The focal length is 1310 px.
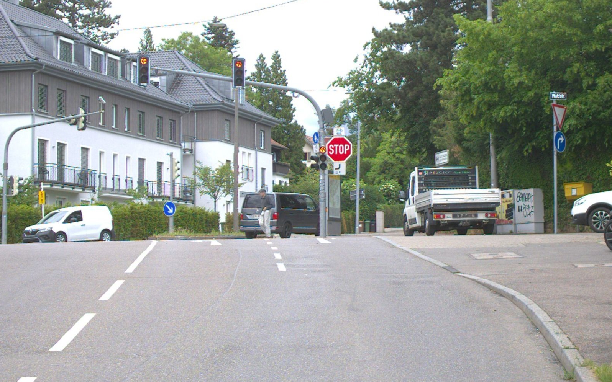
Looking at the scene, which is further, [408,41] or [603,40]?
[408,41]

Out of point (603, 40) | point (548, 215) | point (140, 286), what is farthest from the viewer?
point (548, 215)

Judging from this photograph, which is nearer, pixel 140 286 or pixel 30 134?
pixel 140 286

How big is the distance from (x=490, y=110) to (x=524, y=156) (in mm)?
2968

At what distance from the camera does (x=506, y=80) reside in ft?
128

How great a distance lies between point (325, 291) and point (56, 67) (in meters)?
55.6

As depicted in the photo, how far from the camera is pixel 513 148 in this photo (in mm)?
43512

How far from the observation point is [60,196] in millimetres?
72292

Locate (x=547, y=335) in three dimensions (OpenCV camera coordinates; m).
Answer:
(2.39, 1.42, 13.05)

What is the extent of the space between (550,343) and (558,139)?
2807 cm

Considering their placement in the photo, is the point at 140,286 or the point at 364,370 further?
the point at 140,286

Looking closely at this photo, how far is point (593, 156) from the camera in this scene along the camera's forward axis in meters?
39.8

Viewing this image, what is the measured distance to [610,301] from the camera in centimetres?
1517

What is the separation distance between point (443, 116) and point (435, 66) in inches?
123

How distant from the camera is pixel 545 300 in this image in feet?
50.8

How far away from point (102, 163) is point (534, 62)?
1660 inches

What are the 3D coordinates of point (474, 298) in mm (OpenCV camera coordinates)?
(2127, 1348, 16546)

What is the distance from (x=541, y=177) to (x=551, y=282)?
24.0 metres

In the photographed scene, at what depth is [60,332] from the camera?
42.4 feet

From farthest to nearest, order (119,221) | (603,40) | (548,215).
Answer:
(119,221) → (548,215) → (603,40)

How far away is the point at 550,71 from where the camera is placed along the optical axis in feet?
128

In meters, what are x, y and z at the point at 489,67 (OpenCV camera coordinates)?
(5.49, -3.65, 39.18)

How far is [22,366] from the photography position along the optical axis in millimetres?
10580
